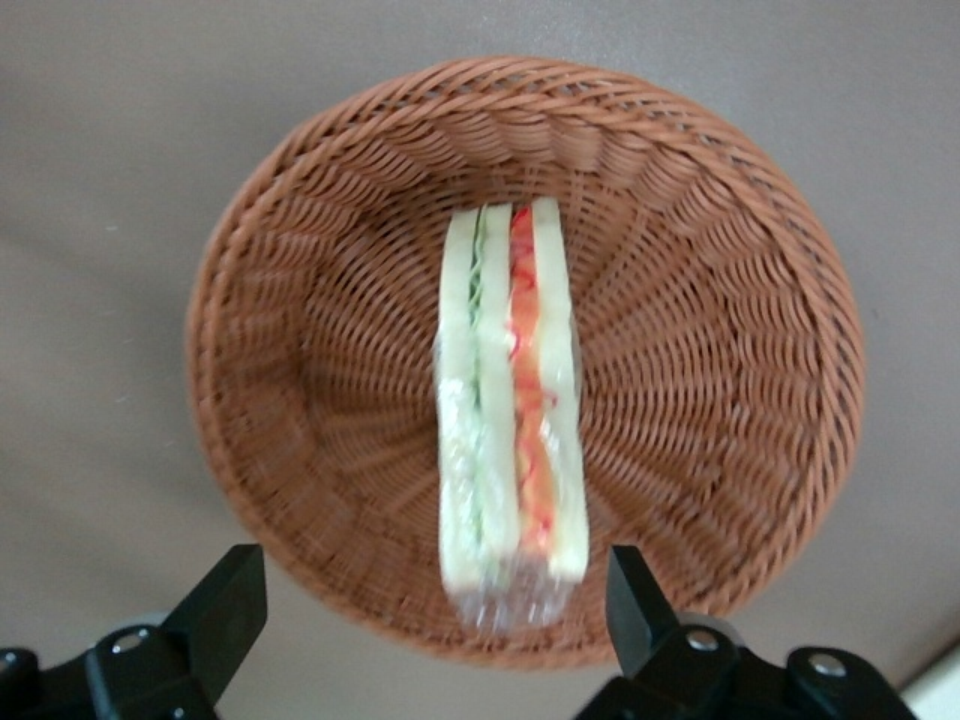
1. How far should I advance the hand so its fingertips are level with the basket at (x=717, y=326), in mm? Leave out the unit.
120
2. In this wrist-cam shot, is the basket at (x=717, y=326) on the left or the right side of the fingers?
right
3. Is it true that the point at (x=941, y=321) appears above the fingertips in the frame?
yes
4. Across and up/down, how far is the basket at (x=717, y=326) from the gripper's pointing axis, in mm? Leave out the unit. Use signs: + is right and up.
123, 53
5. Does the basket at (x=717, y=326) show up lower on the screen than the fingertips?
no
